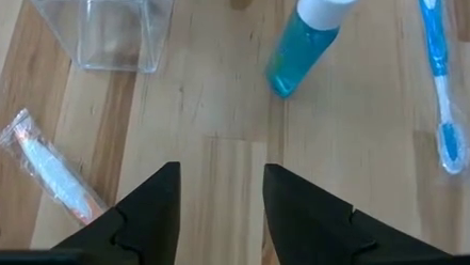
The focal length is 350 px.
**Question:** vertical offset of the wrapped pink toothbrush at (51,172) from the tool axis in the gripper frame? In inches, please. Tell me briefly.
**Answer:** It's 1.6 in down.

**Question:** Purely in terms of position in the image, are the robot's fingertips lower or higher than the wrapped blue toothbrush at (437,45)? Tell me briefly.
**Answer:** In the image, the robot's fingertips appear lower than the wrapped blue toothbrush at (437,45).

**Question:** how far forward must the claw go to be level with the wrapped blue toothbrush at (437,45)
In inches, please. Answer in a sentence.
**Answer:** Only counting the approach direction, the wrapped blue toothbrush at (437,45) is forward of the fingertip plane by 5.7 in.

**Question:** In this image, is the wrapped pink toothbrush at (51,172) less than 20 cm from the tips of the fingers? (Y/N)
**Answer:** Y

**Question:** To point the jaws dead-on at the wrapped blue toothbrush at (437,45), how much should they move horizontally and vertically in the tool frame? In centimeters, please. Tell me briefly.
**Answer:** It's 15.9 cm to the right and 2.5 cm up.

